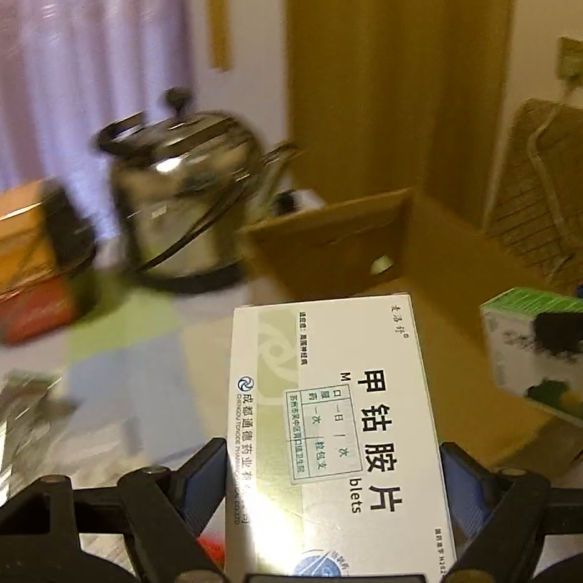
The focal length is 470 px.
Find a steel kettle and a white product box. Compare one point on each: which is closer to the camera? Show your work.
Steel kettle: at (187, 177), depth: about 49.8 cm
White product box: at (336, 488), depth: about 13.3 cm
Comparison: 13.3 < 49.8
Closer: white product box
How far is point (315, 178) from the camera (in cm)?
82.2
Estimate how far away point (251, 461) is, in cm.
13.8
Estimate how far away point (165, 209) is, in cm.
51.6
